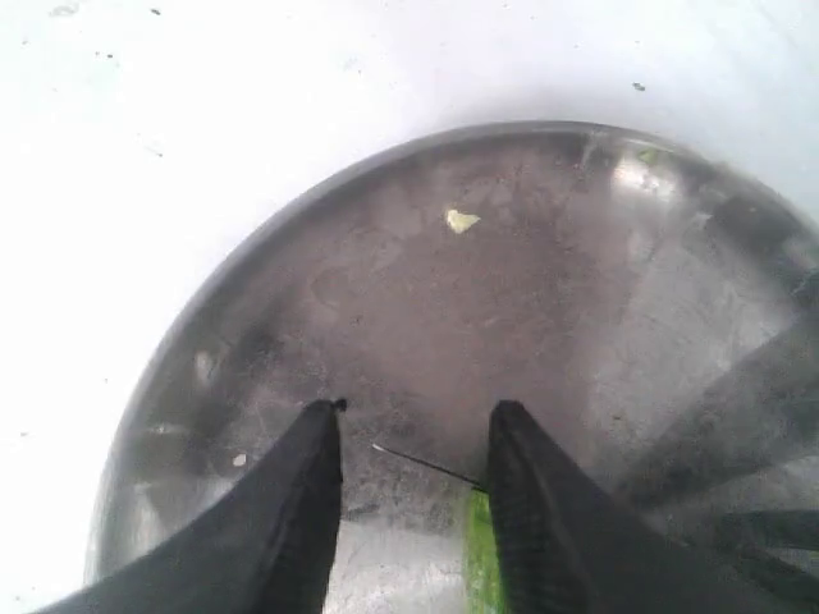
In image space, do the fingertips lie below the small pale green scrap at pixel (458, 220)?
yes
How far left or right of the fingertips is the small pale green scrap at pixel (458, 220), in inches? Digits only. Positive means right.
+0.6
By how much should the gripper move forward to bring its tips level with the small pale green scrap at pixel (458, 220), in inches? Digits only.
3.9
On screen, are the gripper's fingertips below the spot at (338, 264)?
yes
